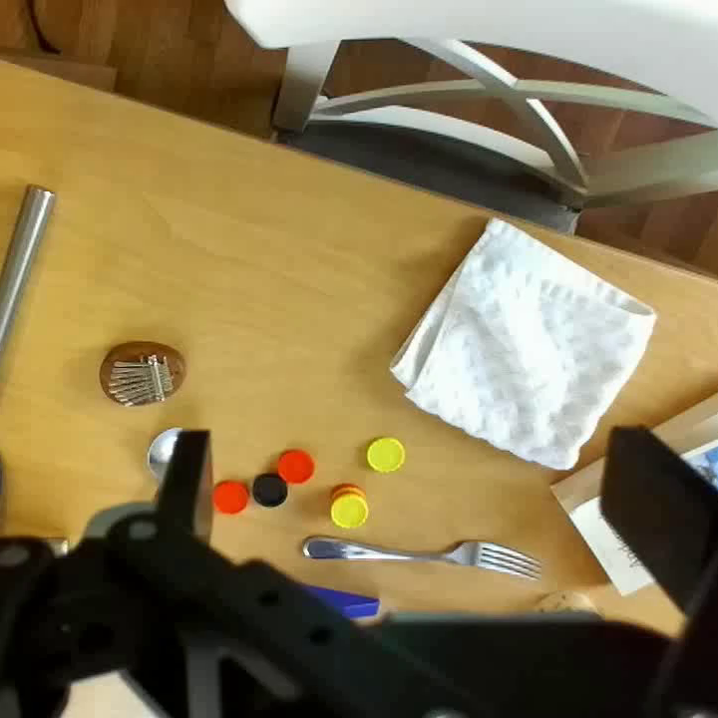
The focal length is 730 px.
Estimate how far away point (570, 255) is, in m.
0.570
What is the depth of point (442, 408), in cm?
58.9
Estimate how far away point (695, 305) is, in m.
0.577
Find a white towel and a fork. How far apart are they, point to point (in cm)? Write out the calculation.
White towel: pixel (531, 345), depth ≈ 56.4 cm
Fork: pixel (465, 553), depth ≈ 65.7 cm
Difference across the image ≈ 18.7 cm
Depth difference = 65.7 - 56.4 = 9.3 cm
Straight-line distance = √(difference across the image² + depth difference²) = √(18.7² + 9.3²) = 20.9 cm
